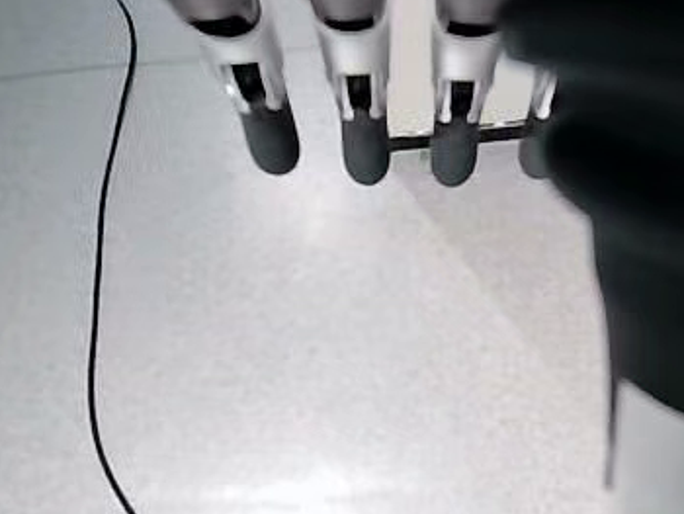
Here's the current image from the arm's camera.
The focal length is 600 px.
Query: Depth reading at the surface at (403, 45)?
Result: Maybe 57.9 centimeters.
Query: If I'm looking through this camera, how far away is the surface at (352, 225)?
Result: 65.8 centimeters, roughly.
Query: What's the 3D distance the surface at (542, 296) to the surface at (253, 442)?
Result: The distance is about 31.3 centimeters.
Query: What's the depth to the surface at (468, 270)?
Result: That's 60.0 centimeters.
Query: how far apart the surface at (403, 45) and the surface at (32, 151)
Result: Straight line: 48.7 centimeters.
Query: What distance is the surface at (278, 446) from the camera at?
Result: The depth is 55.5 centimeters.
Query: Determine whether the surface at (253, 442) is located at a distance greater than 90 centimeters from the camera. Return a boolean.
Result: False
Query: Depth reading at the surface at (542, 296)?
Result: Looks like 56.7 centimeters.
